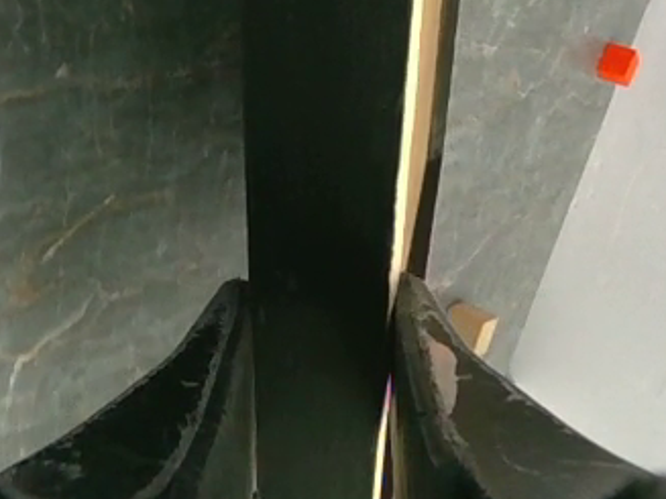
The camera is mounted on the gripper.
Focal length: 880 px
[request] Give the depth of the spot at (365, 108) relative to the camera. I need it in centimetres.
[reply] 11.3
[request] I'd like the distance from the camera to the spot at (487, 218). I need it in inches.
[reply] 25.7
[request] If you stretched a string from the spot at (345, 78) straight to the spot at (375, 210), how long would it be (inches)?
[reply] 0.8
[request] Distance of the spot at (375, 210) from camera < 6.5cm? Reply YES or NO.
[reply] NO
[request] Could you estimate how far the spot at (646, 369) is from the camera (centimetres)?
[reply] 83.6
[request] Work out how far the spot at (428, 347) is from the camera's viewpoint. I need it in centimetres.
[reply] 10.8
